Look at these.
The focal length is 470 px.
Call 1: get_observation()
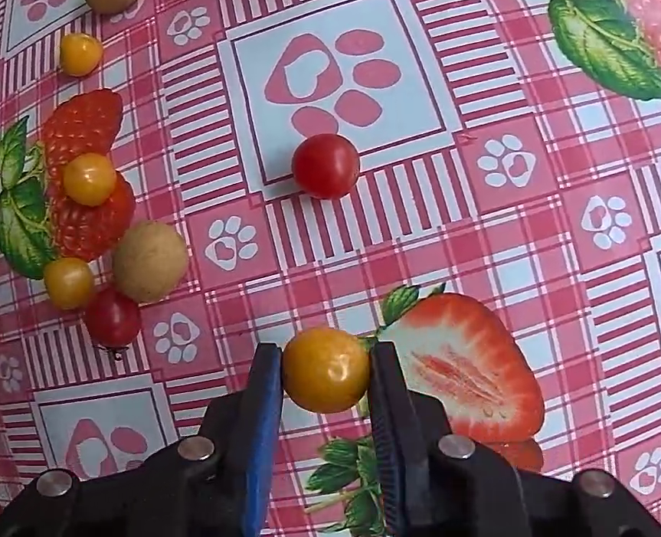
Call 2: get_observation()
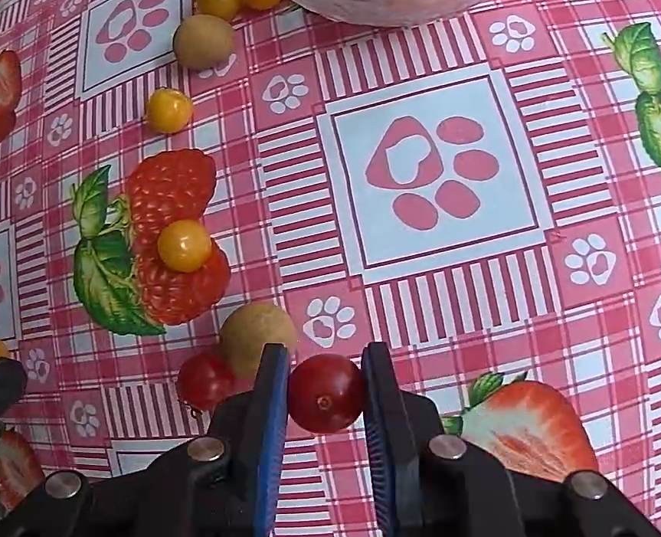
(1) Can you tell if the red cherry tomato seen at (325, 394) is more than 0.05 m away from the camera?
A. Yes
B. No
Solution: A
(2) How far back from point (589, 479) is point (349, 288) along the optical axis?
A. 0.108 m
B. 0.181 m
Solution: A
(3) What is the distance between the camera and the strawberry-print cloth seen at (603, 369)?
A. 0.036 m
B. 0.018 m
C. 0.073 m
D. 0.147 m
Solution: D
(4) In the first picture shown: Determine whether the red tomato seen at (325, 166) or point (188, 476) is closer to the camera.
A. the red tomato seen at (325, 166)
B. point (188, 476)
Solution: B
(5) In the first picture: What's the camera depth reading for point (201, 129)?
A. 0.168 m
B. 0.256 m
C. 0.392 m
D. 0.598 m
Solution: A
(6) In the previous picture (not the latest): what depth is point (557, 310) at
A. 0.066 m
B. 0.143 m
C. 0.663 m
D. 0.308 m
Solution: B
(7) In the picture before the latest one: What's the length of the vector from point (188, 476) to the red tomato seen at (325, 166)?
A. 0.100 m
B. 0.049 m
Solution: A
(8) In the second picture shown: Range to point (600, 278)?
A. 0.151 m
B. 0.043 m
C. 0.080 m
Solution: A
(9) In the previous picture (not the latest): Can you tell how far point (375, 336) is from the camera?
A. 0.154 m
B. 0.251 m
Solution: A
